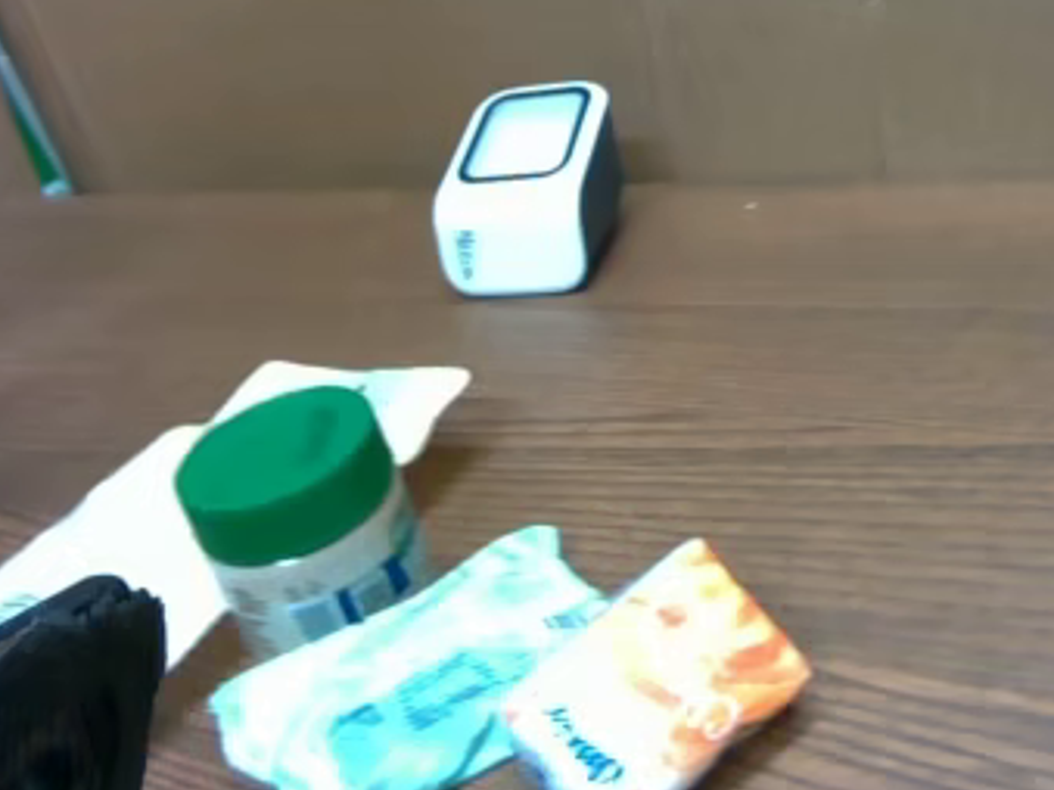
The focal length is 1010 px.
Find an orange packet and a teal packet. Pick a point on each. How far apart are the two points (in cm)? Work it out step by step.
Orange packet: at (651, 679), depth ≈ 27.5 cm
Teal packet: at (424, 667), depth ≈ 29.9 cm
Offset across the image ≈ 6.8 cm
Depth offset = 29.9 - 27.5 = 2.4 cm
Straight-line distance = sqrt(offset across the image^2 + depth offset^2) = sqrt(6.8^2 + 2.4^2) = 7.2 cm
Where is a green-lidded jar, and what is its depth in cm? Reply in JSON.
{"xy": [293, 508], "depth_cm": 30.5}
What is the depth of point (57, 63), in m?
0.94
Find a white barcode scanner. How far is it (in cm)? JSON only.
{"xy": [527, 185], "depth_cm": 56.8}
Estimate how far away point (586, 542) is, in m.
0.39
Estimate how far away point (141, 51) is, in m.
0.88
